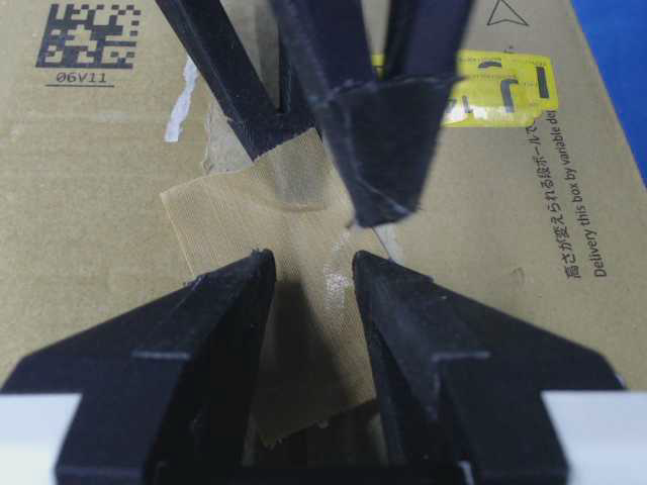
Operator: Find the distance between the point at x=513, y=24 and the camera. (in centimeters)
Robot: Estimated at 22.2 cm.
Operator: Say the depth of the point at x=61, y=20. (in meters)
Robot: 0.215 m or so.
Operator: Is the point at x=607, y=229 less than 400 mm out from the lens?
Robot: Yes
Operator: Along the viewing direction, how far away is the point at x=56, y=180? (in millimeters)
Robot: About 184 mm.
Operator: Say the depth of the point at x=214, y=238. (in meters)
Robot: It's 0.173 m away.
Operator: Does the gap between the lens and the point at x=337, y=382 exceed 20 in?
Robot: No
